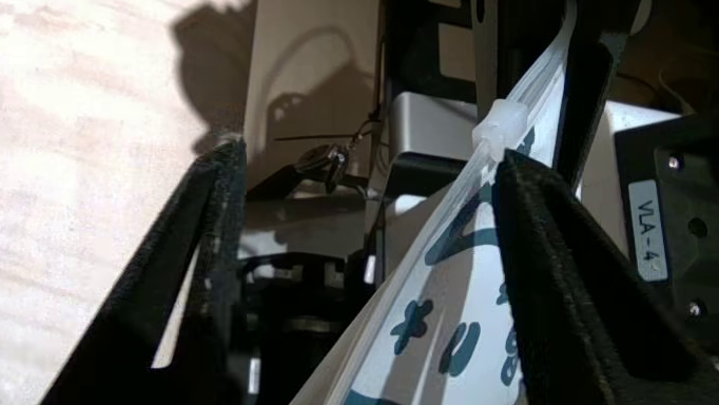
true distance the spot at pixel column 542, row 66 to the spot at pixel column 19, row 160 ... 252 millimetres.
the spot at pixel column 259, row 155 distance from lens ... 1171 millimetres.
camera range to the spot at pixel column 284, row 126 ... 1212 millimetres.
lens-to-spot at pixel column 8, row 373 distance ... 282 millimetres.
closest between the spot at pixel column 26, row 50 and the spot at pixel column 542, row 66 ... The spot at pixel column 542, row 66.
